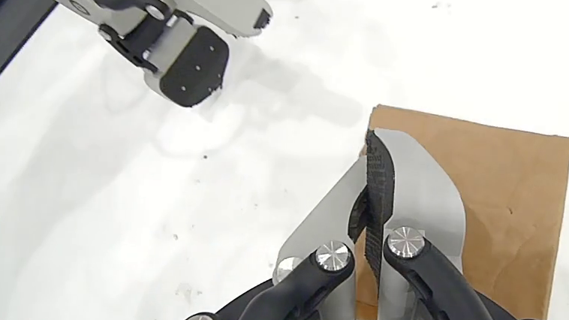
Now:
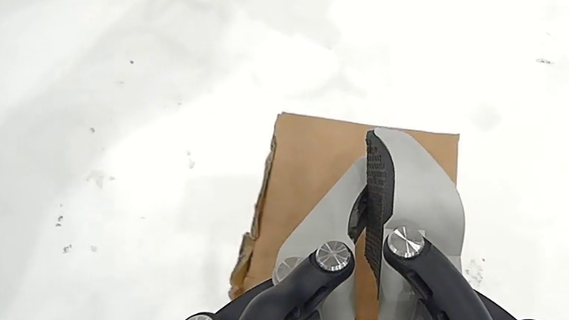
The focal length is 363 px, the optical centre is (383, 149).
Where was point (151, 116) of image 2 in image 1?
[234, 218]
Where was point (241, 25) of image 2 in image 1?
[314, 104]
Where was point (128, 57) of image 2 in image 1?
[206, 149]
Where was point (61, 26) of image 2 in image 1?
[139, 115]
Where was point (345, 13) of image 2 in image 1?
[428, 78]
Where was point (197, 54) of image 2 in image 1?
[273, 142]
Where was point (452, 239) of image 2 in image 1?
on the gripper
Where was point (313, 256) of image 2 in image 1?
on the gripper
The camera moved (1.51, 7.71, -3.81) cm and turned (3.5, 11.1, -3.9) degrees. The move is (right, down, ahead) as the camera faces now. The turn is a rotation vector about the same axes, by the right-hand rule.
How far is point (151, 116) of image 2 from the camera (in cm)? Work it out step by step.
Same point in image 1: (234, 218)
Lens distortion: small
Without the rotation = (234, 218) rotated by (-3.5, -11.1, 3.9) degrees = (135, 236)
Parallax in y = 236 - 116 = 120 px
Pixels from centre = 236 - 149 = 87 px
Depth = (focal length * move down - pixels from centre * move ahead) / parallax = (363 * 7.71 - 87 * (-3.81)) / 120 = (2798.73 - (-331.47)) / 120 = 3130.2 / 120 = 26.1 cm
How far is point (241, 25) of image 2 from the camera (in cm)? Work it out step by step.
Same point in image 1: (314, 104)
Lens distortion: small
Without the rotation = (314, 104) rotated by (-3.5, -11.1, 3.9) degrees = (241, 117)
Parallax in y = 117 - 25 = 92 px
Pixels from centre = 117 - 149 = -32 px
Depth = (focal length * move down - pixels from centre * move ahead) / parallax = (363 * 7.71 - (-32) * (-3.81)) / 92 = (2798.73 - 121.92) / 92 = 2676.81 / 92 = 29.1 cm
